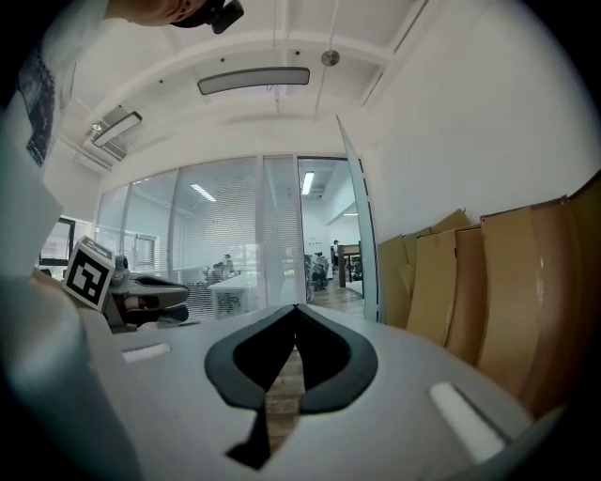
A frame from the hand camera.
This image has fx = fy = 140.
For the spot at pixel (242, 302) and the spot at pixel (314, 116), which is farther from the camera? spot at pixel (314, 116)
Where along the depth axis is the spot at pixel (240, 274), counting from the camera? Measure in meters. 1.35
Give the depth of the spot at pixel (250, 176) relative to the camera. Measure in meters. 1.48
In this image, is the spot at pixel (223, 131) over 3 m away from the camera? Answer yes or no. no
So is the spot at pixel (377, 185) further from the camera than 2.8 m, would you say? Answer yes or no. no
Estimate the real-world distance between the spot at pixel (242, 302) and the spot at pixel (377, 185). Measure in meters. 2.06
